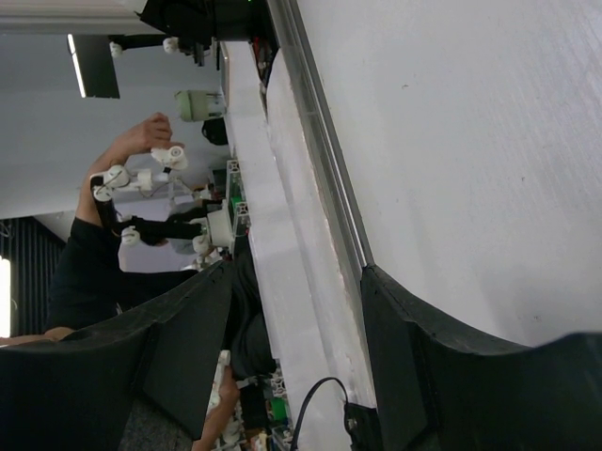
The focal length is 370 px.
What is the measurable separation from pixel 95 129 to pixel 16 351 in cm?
311.9

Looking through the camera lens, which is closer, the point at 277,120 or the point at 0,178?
the point at 277,120

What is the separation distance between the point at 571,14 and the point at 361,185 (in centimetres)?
18.6

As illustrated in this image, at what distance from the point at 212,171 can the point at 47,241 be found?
1575 mm

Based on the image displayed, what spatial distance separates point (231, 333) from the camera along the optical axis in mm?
1126

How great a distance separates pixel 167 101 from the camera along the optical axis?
8.934 feet

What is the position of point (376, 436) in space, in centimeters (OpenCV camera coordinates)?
(5.9, 18.8, 32.2)

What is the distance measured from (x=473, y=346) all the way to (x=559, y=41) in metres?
0.124

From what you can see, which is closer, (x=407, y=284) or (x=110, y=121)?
(x=407, y=284)

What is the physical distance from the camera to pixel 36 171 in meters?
2.708

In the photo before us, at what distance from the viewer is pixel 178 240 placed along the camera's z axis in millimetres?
1119

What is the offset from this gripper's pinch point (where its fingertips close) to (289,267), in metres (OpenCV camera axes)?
(-0.026, 0.051, 0.434)

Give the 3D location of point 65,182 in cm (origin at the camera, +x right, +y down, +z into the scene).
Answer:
(-187.3, -30.9, 280.4)

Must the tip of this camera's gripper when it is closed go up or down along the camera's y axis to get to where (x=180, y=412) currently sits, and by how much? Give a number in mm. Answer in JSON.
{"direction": "down", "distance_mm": 29}

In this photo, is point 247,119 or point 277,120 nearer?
point 277,120

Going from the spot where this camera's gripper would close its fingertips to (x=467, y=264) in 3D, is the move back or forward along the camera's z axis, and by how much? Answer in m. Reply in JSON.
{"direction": "forward", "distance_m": 0.045}

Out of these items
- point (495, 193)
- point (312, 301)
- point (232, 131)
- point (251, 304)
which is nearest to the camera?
point (495, 193)

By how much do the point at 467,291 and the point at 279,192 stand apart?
0.404 m

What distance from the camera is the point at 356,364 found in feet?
1.168

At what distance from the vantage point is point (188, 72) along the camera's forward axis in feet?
8.871

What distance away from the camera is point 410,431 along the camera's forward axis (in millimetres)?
76

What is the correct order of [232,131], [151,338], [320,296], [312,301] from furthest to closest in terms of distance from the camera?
[232,131]
[312,301]
[320,296]
[151,338]

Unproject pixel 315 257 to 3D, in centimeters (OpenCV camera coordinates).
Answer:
(0.7, 4.0, 42.8)

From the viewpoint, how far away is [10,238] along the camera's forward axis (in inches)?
112.26

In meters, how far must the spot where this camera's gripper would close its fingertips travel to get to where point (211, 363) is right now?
0.047

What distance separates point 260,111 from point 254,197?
0.227 meters

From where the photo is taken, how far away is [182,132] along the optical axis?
2.838 meters
